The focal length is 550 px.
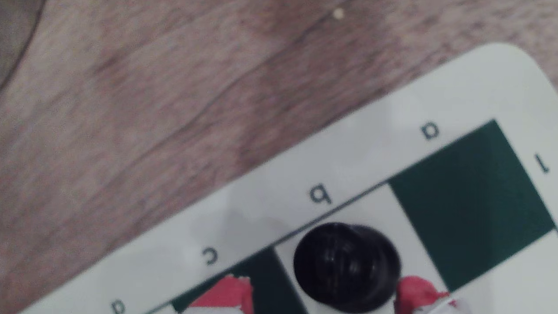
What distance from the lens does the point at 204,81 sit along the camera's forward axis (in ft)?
0.573

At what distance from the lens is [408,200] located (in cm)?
15.1

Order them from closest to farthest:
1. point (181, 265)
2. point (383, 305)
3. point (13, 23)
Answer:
point (383, 305) < point (181, 265) < point (13, 23)

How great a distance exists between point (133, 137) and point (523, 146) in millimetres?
124

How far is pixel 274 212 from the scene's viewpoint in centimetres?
15.9

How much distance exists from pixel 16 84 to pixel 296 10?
12.1 cm

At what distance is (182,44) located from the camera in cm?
18.0

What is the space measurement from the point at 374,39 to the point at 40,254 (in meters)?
0.138

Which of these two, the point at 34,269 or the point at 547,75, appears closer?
the point at 547,75

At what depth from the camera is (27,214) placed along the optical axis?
181mm

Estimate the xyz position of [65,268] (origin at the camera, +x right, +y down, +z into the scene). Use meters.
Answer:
(-0.076, 0.038, 0.172)

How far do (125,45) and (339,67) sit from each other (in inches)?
3.14

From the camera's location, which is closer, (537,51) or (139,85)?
(537,51)

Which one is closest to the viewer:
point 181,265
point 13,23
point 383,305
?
point 383,305

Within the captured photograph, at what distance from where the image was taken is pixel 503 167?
0.480 feet

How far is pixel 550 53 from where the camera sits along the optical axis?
0.151 meters

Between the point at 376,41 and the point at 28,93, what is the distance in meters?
0.137

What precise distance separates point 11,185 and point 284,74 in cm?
11.5

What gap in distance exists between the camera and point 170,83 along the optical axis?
0.178 m

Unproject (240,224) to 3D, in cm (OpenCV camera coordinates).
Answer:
(-1.2, 2.0, 16.0)

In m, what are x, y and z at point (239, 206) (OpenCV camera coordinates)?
(-0.012, 0.015, 0.162)

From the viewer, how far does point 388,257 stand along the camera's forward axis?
14.0 centimetres
